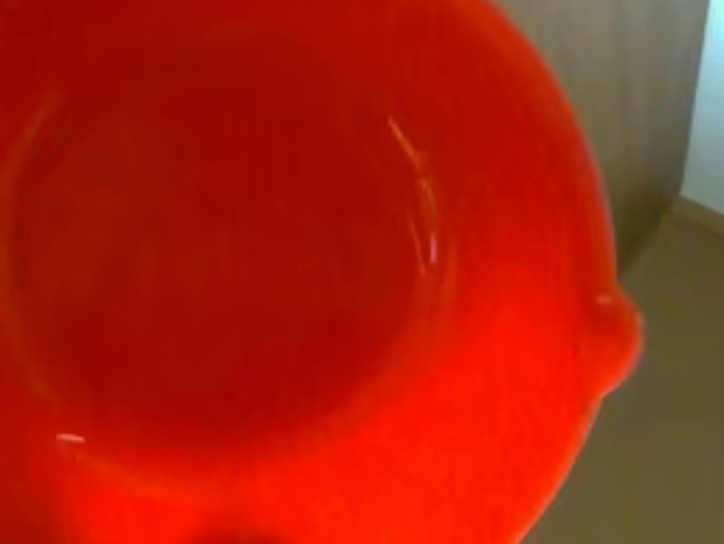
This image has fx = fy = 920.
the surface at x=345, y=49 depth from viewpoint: 3.4 in
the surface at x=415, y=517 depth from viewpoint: 3.4 in
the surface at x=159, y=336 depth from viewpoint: 3.5 in
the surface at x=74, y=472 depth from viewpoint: 3.4 in
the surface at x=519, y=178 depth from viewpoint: 3.5 in
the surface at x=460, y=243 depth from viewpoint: 3.5 in
